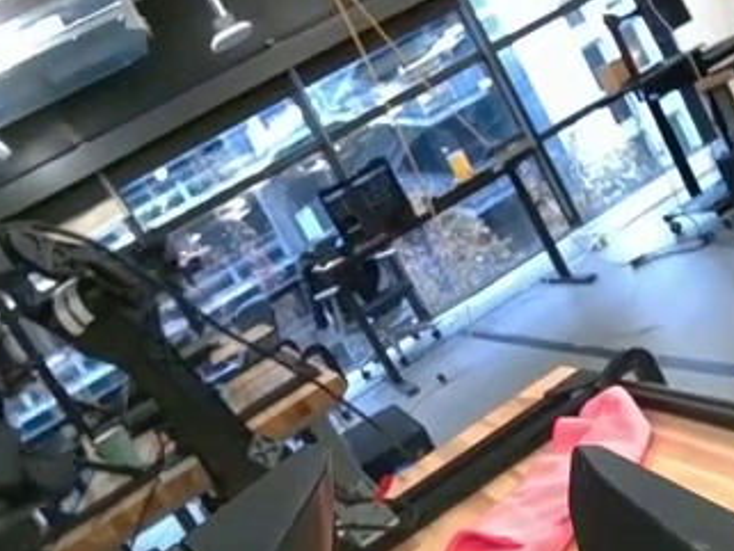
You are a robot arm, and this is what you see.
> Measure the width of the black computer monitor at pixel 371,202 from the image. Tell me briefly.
It's about 467 mm across.
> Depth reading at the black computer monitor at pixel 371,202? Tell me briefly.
4608 mm.
